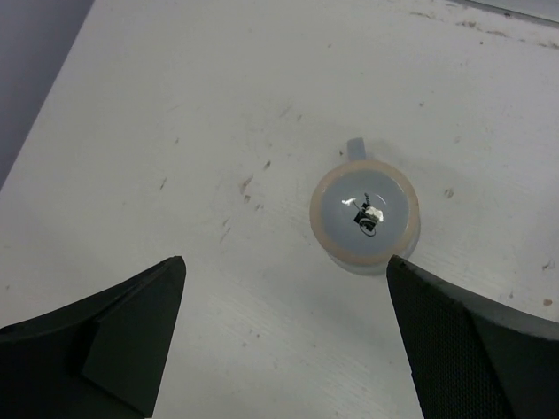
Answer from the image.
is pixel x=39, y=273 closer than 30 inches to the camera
yes
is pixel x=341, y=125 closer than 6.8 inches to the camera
no
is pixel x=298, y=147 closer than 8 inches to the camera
no
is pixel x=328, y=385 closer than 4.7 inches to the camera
no
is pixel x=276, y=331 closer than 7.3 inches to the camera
no
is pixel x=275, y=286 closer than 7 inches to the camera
no
